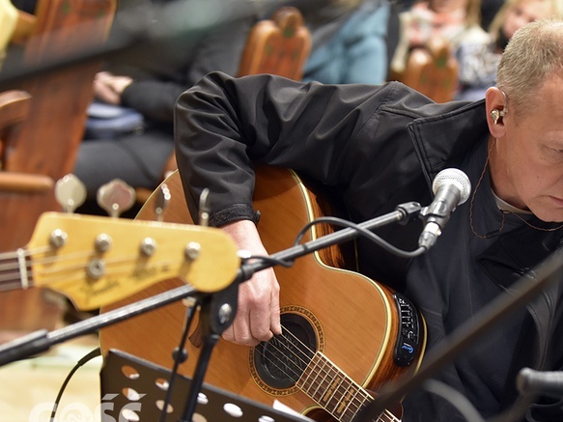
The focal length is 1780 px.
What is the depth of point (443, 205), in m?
3.30
